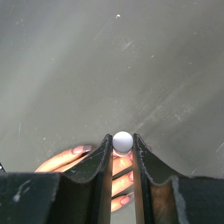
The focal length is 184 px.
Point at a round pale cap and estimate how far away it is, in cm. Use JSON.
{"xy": [122, 141], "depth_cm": 13.3}
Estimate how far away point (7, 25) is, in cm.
27.5
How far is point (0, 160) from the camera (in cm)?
29.0
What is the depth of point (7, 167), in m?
0.284
